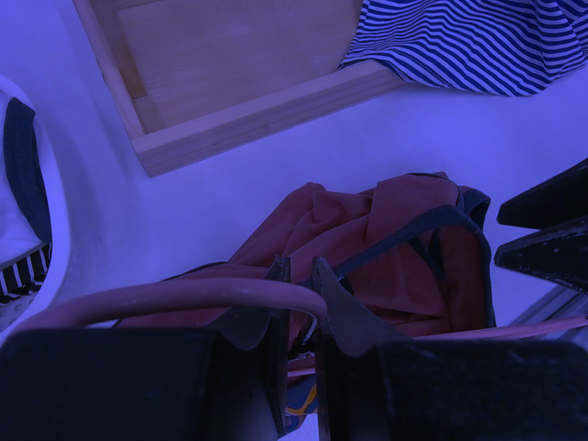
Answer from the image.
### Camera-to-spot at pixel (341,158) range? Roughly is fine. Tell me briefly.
16 inches.

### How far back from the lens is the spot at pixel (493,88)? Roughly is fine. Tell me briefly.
Approximately 18 inches.

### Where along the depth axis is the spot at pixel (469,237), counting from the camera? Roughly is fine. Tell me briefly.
About 11 inches from the camera.

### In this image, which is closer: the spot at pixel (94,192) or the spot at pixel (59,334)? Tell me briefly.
The spot at pixel (59,334) is the nearer one.

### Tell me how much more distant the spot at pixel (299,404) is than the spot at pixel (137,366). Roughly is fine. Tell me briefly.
It's 9 inches deeper.

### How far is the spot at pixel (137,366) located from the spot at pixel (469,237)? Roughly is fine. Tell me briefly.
About 11 inches.

